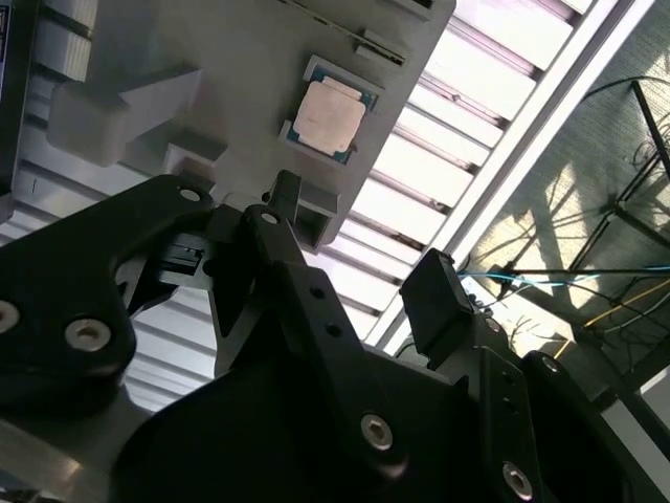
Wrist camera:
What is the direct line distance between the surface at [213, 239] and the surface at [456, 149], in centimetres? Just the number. 26.8
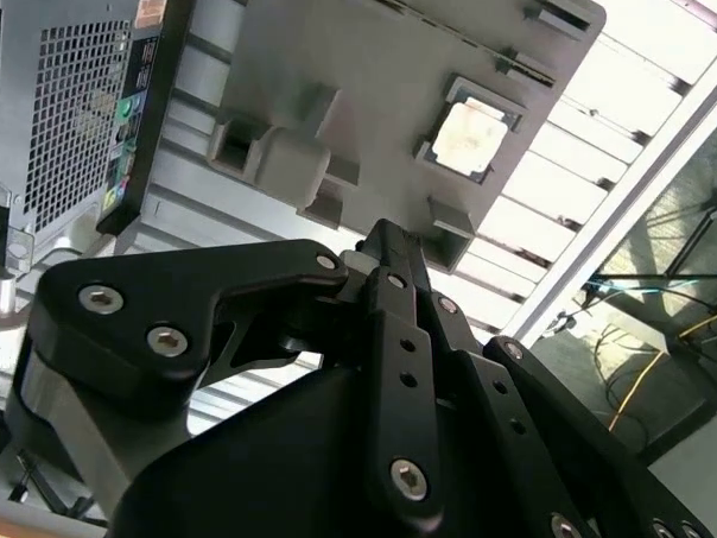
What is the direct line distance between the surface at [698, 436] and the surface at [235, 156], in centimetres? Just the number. 191.3
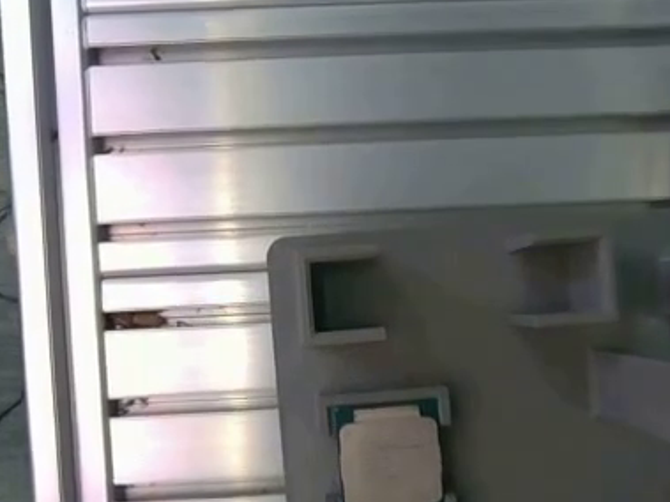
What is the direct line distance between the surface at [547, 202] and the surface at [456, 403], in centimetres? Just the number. 10.1
